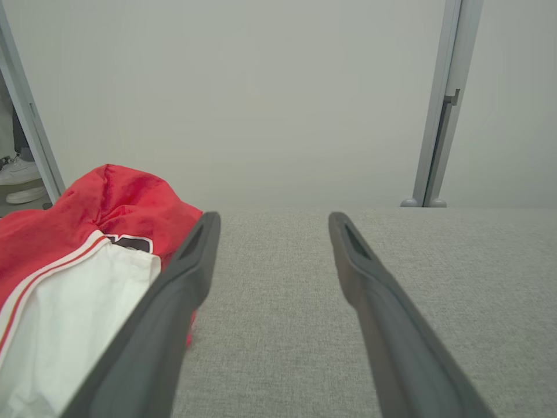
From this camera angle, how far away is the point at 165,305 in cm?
6.9

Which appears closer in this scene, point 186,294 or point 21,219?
point 186,294

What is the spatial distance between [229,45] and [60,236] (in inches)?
20.92

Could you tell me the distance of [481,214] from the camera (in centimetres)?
39.9

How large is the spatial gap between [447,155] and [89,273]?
719 millimetres

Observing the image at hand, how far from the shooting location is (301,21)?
56.4 centimetres

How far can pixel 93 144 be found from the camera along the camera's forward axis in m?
0.745

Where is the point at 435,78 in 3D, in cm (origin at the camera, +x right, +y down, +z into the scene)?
(33.2, -27.6, 58.5)

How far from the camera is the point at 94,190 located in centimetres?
25.8

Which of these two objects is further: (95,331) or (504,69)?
(504,69)

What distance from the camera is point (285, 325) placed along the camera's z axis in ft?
0.794

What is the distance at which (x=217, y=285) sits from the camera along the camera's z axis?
0.290m

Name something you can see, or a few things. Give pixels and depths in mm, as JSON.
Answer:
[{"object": "white shoe", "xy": [10, 172], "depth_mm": 1290}, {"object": "slanted metal frame leg", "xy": [24, 110], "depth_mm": 734}]

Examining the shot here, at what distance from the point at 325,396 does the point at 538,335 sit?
0.570 feet

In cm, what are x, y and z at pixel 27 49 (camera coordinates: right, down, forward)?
(-59.6, -37.9, 64.5)

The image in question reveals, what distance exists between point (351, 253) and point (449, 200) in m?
0.750

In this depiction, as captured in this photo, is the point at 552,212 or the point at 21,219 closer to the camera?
the point at 21,219

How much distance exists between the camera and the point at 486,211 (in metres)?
0.407
